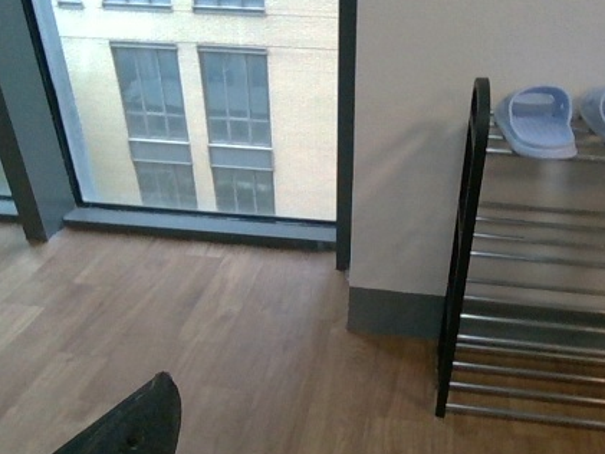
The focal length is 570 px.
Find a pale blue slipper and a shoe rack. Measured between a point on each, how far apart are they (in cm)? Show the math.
Pale blue slipper: at (533, 115), depth ≈ 88.1 cm
Shoe rack: at (520, 365), depth ≈ 112.3 cm
Offset in the image plane ≈ 42.8 cm
Depth offset = 112.3 − 88.1 = 24.2 cm
Straight-line distance = √(offset in the image plane² + depth offset²) = √(42.8² + 24.2²) = 49.2 cm
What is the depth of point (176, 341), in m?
1.208
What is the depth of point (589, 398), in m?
1.032
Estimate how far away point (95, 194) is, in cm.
170.3
